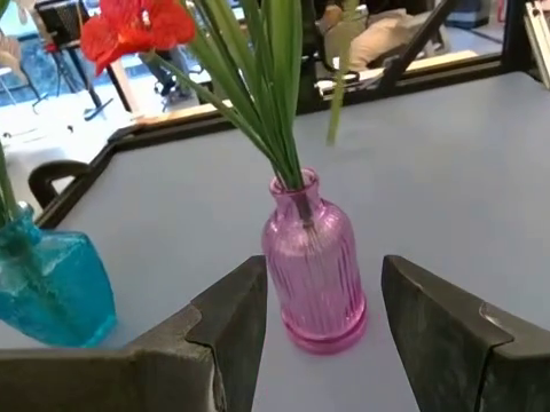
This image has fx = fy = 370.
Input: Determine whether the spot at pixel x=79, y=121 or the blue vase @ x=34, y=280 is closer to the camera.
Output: the blue vase @ x=34, y=280
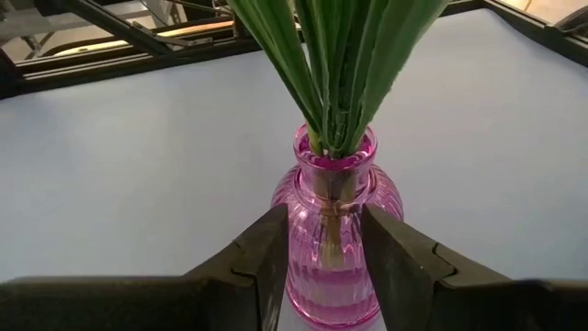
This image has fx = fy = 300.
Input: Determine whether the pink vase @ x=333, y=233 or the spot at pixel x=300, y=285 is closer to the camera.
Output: the pink vase @ x=333, y=233
